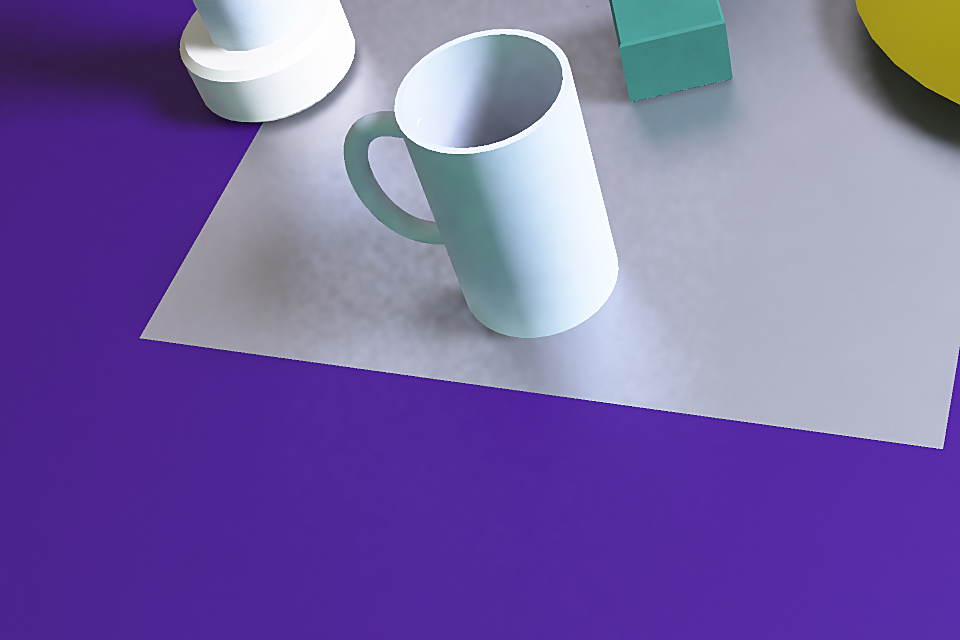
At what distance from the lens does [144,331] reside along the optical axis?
632 millimetres

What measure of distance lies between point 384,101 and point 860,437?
30.3cm

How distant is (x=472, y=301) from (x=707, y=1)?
179mm

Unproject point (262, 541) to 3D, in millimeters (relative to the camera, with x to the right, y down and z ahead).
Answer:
(-85, 86, 544)

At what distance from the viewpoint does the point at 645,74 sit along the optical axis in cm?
63.7

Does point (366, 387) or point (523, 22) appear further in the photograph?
point (523, 22)

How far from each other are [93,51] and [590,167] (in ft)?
1.207

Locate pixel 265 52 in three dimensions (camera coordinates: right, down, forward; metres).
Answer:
(-0.105, -0.131, 0.684)

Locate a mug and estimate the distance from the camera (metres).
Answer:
(504, 192), 0.510 metres

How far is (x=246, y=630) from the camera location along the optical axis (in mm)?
520

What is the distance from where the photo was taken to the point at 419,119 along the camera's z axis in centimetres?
53.9

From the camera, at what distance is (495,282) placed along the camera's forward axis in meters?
0.552

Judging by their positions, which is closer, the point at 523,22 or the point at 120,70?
the point at 523,22

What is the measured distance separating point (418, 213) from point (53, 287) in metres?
0.181

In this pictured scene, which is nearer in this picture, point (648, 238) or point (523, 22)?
point (648, 238)

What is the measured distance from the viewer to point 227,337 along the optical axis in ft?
2.026

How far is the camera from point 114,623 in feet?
1.760

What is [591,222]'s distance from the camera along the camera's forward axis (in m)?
0.547
